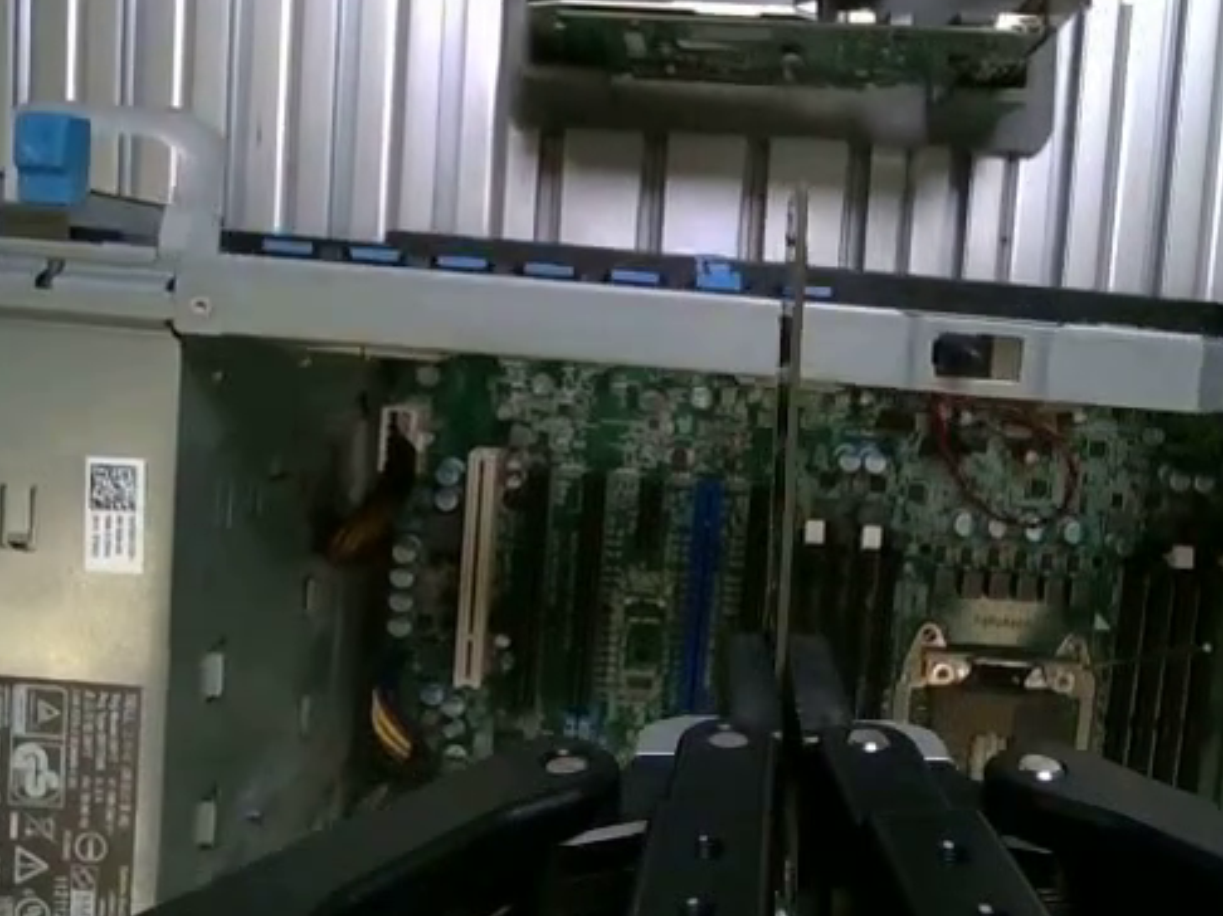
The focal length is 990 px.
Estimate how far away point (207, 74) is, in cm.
37.1
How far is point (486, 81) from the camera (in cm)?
37.5
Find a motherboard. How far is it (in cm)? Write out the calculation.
Pixel: (590, 517)
Endpoints: (382, 565), (1134, 585)
Size in pixels = sqrt((1134 - 382)^2 + (585 - 565)^2) = 752 px
True size: about 28.3 cm
Depth = focal length * true size / size in pixels = 990 * 28.3 / 752 = 37.3 cm
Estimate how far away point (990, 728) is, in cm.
37.8
